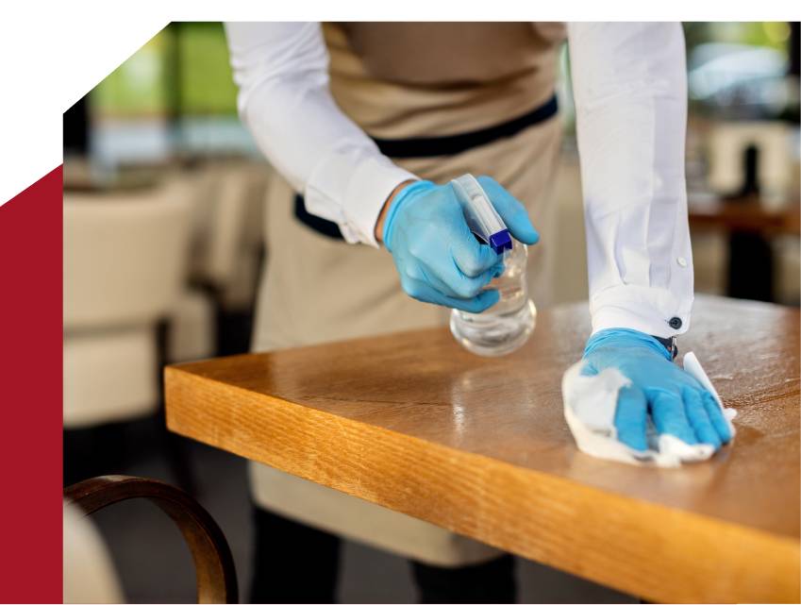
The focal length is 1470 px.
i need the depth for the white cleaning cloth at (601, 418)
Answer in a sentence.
The white cleaning cloth at (601, 418) is at a depth of 154.4 cm.
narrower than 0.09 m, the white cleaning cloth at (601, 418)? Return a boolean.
False
